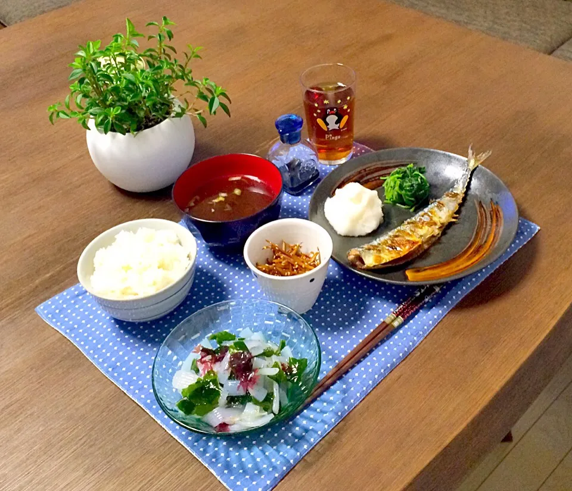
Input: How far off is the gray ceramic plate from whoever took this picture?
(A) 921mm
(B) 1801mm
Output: A
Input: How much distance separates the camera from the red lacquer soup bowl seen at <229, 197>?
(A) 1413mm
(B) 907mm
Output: B
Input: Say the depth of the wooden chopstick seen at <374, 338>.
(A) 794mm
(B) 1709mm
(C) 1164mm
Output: A
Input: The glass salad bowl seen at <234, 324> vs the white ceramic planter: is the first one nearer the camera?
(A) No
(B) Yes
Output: B
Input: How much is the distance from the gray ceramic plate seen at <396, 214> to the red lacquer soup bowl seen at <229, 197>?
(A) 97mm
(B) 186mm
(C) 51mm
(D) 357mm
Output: B
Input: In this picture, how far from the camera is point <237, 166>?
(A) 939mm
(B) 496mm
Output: A
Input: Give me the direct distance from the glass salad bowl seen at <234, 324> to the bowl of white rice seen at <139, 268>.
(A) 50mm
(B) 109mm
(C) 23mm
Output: B
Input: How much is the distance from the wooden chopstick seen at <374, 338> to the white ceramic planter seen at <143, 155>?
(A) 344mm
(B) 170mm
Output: A
